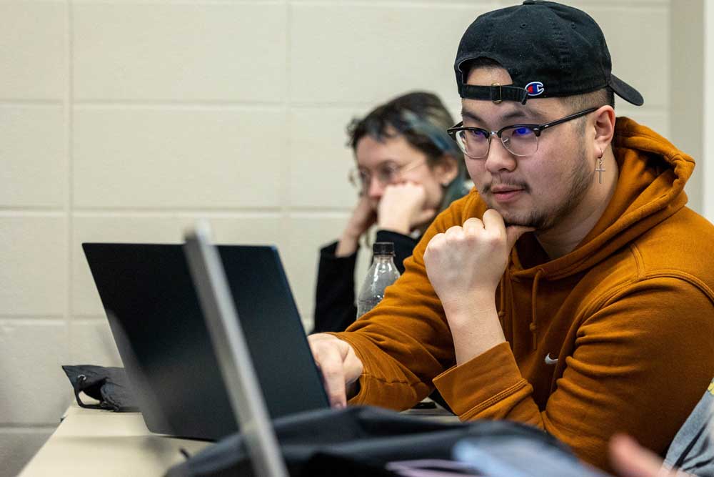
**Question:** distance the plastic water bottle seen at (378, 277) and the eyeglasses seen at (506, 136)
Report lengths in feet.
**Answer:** 1.4 feet

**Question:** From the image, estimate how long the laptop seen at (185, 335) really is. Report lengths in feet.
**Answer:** 1.1 feet

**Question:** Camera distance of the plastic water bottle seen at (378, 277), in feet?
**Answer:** 7.0 feet

